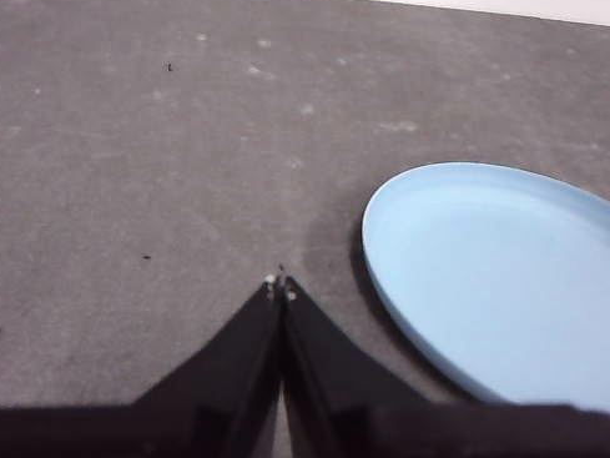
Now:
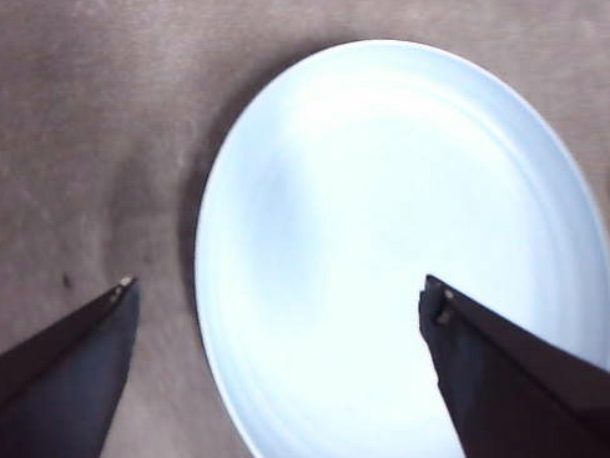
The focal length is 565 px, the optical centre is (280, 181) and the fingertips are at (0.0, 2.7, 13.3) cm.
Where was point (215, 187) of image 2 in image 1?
[368, 230]
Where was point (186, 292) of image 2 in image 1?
[357, 282]
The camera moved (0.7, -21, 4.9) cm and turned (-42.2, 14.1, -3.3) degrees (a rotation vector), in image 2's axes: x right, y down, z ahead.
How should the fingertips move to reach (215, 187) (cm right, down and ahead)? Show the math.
Same point in image 1: (368, 230)
Lens distortion: small
With the camera's turn undone = (368, 230) rotated by (42.2, -14.1, 3.3) degrees = (236, -247)
Disparity in y = -247 - 187 = -434 px
Pixels from centre = -247 - 181 = -428 px
Depth = (focal length * move down - pixels from centre * move ahead) / disparity = (565 * (-21) - (-428) * 4.9) / (-434) = (-11865 - (-2097.2)) / (-434) = -9767.8 / (-434) = 22.5 cm
Right of the camera = (x - centre x) * depth / focal length = (215 - 280) * 22.5 / 565 = -2.6 cm
Down from the camera = (y - centre y) * depth / focal length = (187 - 181) * 22.5 / 565 = 0.2 cm
Offset = (right, down, depth) - fingertips = (-2.6, 0.2, 22.5) - (0.0, 2.7, 13.3) = (-2.6, -2.5, 9.2) cm
Would closing now pinch that exact spot? no
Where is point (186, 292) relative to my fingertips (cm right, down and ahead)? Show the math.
Same point in image 1: (357, 282)
Lens distortion: small
With the camera's turn undone = (357, 282) rotated by (42.2, -14.1, 3.3) degrees = (218, -174)
Disparity in y = -174 - 292 = -466 px
Pixels from centre = -174 - 181 = -355 px
Depth = (focal length * move down - pixels from centre * move ahead) / disparity = (565 * (-21) - (-355) * 4.9) / (-466) = (-11865 - (-1739.5)) / (-466) = -10125.5 / (-466) = 21.7 cm
Right of the camera = (x - centre x) * depth / focal length = (186 - 280) * 21.7 / 565 = -3.6 cm
Down from the camera = (y - centre y) * depth / focal length = (292 - 181) * 21.7 / 565 = 4.3 cm
Offset = (right, down, depth) - fingertips = (-3.6, 4.3, 21.7) - (0.0, 2.7, 13.3) = (-3.6, 1.6, 8.4) cm
Would closing now pinch that exact spot? no
